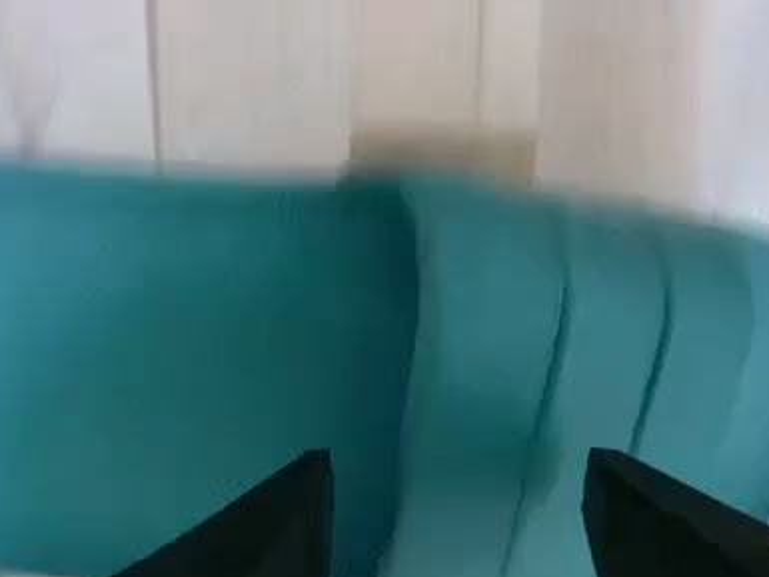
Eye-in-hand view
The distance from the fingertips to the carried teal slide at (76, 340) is 8.6 centimeters.
